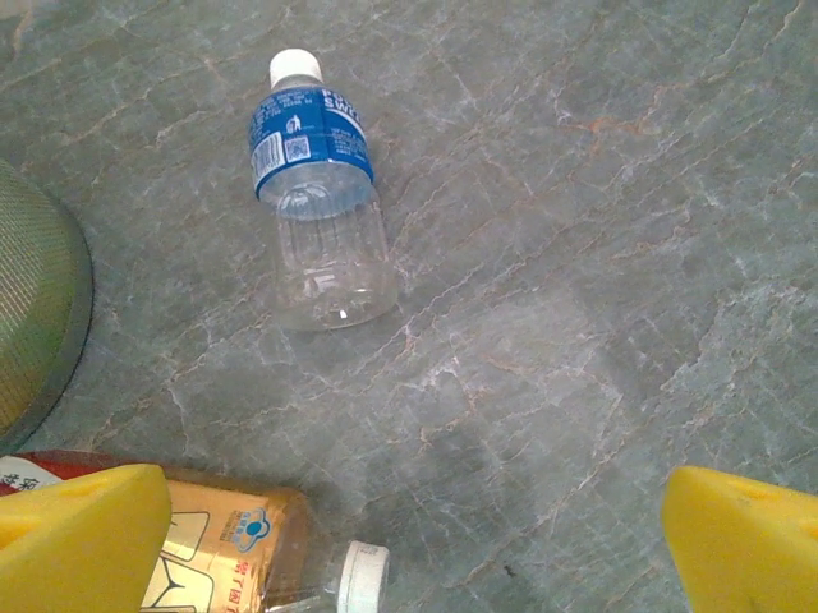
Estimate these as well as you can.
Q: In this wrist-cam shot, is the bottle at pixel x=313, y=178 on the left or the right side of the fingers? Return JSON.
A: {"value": "left"}
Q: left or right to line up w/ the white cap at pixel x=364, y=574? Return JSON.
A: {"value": "left"}
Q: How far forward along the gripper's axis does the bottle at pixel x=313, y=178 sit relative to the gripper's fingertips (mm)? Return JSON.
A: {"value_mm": 178}
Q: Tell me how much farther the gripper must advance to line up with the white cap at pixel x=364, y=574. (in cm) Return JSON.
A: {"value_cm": 6.8}
